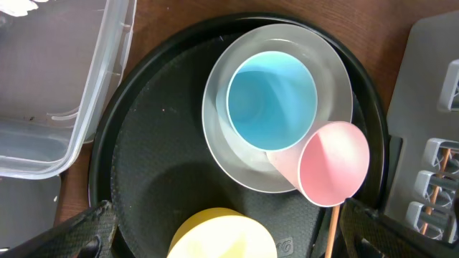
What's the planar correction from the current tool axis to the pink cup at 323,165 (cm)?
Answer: 8.4 centimetres to the right and 4.8 centimetres down
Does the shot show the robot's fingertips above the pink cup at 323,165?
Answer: no
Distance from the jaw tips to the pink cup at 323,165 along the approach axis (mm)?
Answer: 102 millimetres
